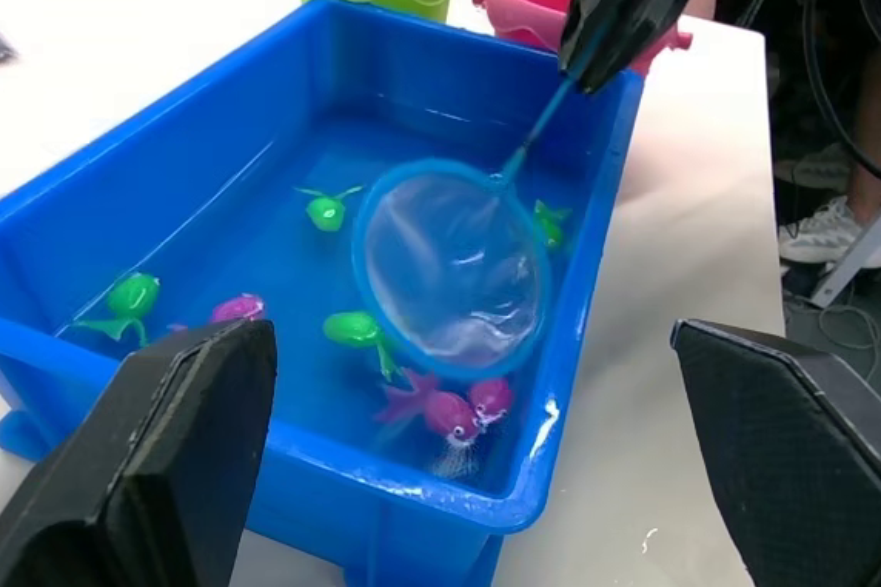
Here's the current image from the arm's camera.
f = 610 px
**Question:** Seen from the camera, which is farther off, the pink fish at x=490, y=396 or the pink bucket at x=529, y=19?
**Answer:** pink bucket

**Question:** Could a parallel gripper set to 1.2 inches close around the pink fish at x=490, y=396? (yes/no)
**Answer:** Yes

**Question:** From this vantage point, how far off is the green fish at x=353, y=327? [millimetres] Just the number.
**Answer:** 210

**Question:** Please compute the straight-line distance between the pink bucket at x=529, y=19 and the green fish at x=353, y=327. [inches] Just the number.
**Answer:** 8.0

